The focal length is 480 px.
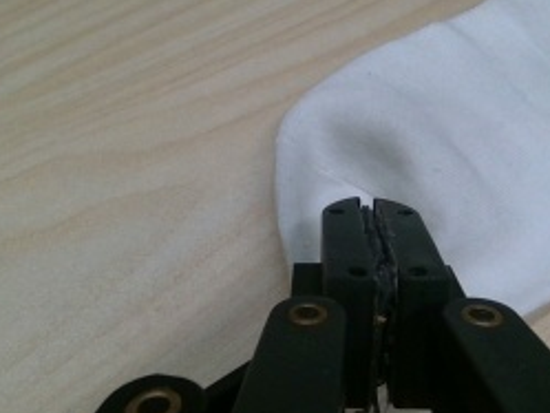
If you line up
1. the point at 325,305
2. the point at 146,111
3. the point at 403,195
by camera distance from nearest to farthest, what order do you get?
the point at 325,305 → the point at 403,195 → the point at 146,111

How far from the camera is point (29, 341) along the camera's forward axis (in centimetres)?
10.8

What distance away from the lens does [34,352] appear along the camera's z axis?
0.350ft

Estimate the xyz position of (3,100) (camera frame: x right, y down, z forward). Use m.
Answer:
(-0.072, -0.028, 0.137)

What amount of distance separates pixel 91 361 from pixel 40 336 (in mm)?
13

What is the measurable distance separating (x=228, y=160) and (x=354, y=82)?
0.126ft

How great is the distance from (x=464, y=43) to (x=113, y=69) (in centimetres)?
10.3

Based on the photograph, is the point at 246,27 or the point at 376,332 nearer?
the point at 376,332

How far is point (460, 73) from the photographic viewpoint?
5.17 inches

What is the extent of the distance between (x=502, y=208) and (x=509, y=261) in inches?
0.55

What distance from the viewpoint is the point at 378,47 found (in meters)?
0.14

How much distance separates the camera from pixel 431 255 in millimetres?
80

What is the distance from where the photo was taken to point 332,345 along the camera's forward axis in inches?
2.50

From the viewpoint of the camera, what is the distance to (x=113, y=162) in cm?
12.8

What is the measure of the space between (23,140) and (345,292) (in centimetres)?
9.8

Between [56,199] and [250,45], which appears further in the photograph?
[250,45]

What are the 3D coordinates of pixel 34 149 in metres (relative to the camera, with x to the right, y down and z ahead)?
(-0.061, -0.015, 0.130)

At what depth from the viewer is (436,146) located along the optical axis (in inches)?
4.41

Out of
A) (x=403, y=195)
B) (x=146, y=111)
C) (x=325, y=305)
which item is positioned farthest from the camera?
(x=146, y=111)

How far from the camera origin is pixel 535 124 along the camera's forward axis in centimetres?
12.2

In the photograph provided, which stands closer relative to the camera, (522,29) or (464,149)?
(464,149)

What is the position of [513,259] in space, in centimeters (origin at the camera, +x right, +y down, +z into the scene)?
(5.0, 1.1, 9.6)

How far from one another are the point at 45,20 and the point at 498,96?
13.3 cm
